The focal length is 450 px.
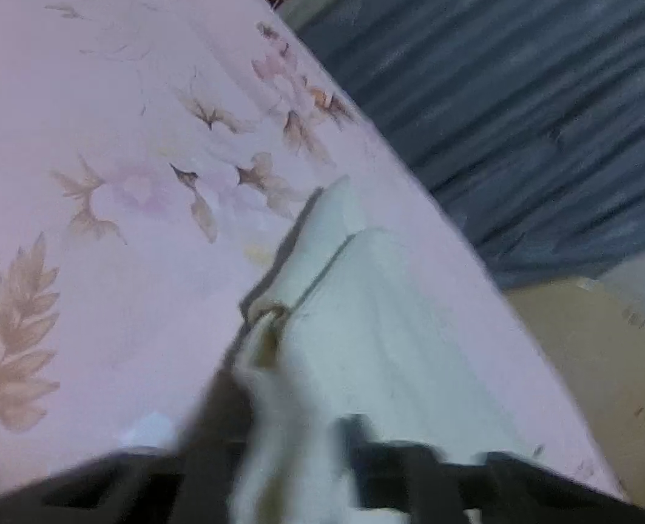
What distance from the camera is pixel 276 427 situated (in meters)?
0.12

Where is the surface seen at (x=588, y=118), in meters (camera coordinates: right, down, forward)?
(0.862, -0.494, 1.246)

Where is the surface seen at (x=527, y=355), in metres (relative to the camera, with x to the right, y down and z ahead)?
(0.241, 0.105, 0.483)

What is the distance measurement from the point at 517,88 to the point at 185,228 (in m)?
1.43

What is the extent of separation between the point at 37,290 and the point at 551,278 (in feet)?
5.33

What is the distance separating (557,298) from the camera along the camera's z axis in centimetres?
151.2

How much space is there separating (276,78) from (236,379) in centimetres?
24.3

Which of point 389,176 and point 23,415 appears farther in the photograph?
point 389,176

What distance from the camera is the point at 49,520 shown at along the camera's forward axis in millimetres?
56

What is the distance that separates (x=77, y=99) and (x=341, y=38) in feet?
4.61

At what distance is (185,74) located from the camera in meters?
0.23

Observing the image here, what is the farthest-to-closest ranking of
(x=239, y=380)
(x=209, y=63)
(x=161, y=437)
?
(x=209, y=63)
(x=239, y=380)
(x=161, y=437)

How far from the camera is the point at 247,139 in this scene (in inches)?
9.59

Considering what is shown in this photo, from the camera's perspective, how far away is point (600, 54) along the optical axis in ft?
3.79

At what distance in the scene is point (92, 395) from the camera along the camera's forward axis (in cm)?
9.9

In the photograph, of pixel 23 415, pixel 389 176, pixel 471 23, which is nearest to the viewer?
pixel 23 415

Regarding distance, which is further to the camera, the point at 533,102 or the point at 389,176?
the point at 533,102

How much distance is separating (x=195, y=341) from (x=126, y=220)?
0.156 feet

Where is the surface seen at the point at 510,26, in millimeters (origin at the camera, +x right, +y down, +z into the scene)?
(596, -774, 1225)

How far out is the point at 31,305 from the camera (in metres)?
0.10

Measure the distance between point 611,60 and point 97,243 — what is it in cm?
158.5

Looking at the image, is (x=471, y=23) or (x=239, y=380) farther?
(x=471, y=23)

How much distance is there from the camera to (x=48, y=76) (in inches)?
5.75
